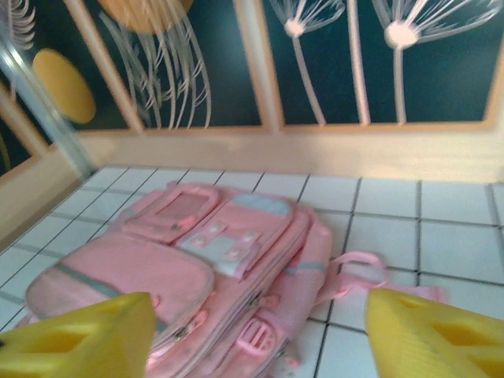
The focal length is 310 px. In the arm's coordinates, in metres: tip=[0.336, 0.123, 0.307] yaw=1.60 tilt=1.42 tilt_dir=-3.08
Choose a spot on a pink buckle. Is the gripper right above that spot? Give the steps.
Pink buckle: at (256, 340)
Going straight down, the gripper lands: below the picture
Gap right in the picture: about -0.051 m
Gap up in the picture: about 0.123 m
Picture right, in the arm's axes = (cos(yaw), sin(yaw)) = (cos(1.60), sin(1.60)) = (-0.029, 1.000)
Picture up, in the arm's axes = (-sin(yaw), cos(yaw)) = (-1.000, -0.029)
Move = gap right * picture right + gap up * picture up = -0.051 * (-0.029, 1.000) + 0.123 * (-1.000, -0.029) = (-0.122, -0.055) m
Goal = tip + move = (0.336, 0.123) + (-0.122, -0.055) = (0.214, 0.068) m
Length of the move = sqrt((-0.122)^2 + (-0.055)^2) = 0.134 m
Lined up (within 0.02 m)? 0.134 >= 0.02, so no
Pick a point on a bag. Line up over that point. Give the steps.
Bag: at (231, 263)
Going straight down, the gripper lands: below the picture
Gap right in the picture: about -0.075 m
Gap up in the picture: about 0.208 m
Picture right, in the arm's axes = (cos(yaw), sin(yaw)) = (cos(1.60), sin(1.60)) = (-0.029, 1.000)
Picture up, in the arm's axes = (-sin(yaw), cos(yaw)) = (-1.000, -0.029)
Move = gap right * picture right + gap up * picture up = -0.075 * (-0.029, 1.000) + 0.208 * (-1.000, -0.029) = (-0.206, -0.081) m
Goal = tip + move = (0.336, 0.123) + (-0.206, -0.081) = (0.130, 0.042) m
Length of the move = sqrt((-0.206)^2 + (-0.081)^2) = 0.221 m
Lined up to begin with (within 0.02 m)? 0.221 >= 0.02, so no
